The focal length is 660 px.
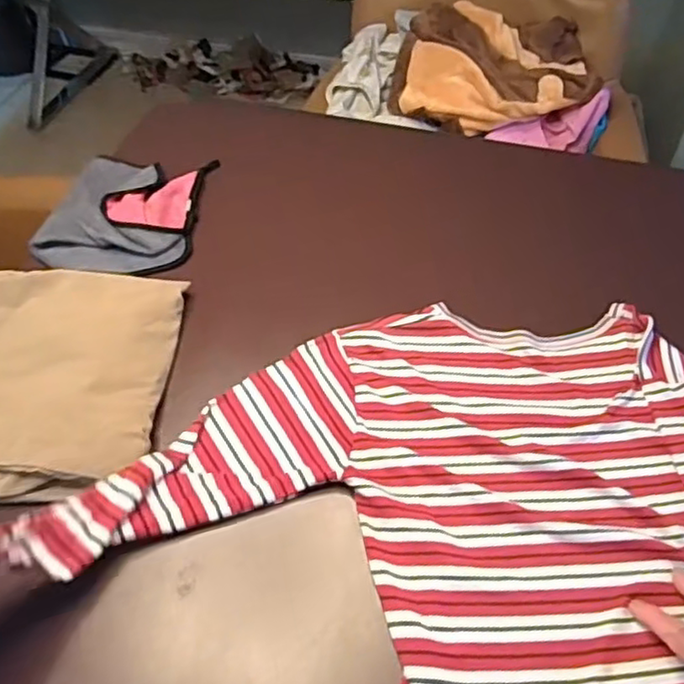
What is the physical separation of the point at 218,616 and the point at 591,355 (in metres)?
0.459

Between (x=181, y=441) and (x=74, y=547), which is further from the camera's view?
(x=181, y=441)

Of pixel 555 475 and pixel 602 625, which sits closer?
pixel 602 625

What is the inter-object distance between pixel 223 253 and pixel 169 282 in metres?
0.126

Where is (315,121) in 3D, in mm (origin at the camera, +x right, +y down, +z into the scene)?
(-42, -372, 1095)

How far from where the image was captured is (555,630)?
55.0cm

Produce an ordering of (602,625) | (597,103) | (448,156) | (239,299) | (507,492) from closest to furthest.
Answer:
(602,625)
(507,492)
(239,299)
(448,156)
(597,103)

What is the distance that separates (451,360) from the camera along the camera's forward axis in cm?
72.1

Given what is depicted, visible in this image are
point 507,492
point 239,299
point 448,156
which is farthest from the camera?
point 448,156

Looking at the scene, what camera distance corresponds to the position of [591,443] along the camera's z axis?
0.649 meters

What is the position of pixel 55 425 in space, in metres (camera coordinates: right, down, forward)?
(-0.265, 0.077, 0.655)

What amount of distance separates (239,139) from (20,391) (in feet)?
1.691

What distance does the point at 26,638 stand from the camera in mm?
572

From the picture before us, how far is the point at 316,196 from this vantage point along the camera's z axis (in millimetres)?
1004

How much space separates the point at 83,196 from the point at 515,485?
2.238 feet

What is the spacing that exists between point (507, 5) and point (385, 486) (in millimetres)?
1140

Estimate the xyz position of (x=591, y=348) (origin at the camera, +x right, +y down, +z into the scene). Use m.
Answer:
(0.285, 0.007, 0.720)

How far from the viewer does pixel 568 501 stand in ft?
2.006

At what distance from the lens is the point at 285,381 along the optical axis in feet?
2.365

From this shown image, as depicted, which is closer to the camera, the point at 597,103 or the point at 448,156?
the point at 448,156

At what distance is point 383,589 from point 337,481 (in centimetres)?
10.8

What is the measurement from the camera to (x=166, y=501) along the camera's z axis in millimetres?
637

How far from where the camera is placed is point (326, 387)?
711 mm
